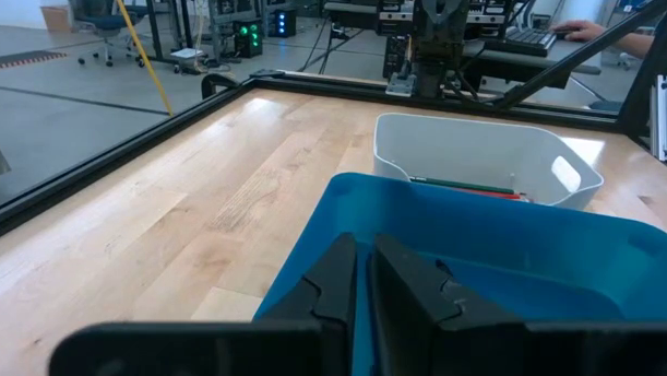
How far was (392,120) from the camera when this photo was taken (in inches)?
15.94

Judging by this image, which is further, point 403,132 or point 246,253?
point 403,132

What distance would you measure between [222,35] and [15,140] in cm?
267.3

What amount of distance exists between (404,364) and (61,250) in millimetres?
339

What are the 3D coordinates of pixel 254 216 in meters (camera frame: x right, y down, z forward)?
(-0.081, 0.030, 0.364)

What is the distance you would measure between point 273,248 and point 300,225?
0.04m

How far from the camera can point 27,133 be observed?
2.39 m

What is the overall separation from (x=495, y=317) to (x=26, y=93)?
4.17m

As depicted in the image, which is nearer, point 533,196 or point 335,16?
point 533,196

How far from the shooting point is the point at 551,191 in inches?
13.99

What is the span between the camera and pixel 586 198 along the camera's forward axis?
293 mm

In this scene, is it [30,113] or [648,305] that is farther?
[30,113]

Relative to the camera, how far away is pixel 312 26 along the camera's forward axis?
5627 mm

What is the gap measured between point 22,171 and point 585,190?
2.61 m

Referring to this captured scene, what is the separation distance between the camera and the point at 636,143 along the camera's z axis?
1.974 feet

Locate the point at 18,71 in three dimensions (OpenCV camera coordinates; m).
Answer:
(-3.254, -1.199, 3.607)

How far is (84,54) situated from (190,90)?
6.431 ft

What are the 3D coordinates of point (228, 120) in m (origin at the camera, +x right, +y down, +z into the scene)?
(-0.173, -0.111, 0.583)

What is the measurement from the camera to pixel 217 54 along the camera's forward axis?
4.17 meters

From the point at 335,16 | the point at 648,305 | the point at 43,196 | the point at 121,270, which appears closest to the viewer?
the point at 648,305

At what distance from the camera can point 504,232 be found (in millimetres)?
299

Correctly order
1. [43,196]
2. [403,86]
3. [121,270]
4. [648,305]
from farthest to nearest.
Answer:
[403,86] > [43,196] > [121,270] > [648,305]

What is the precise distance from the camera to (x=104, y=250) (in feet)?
1.00
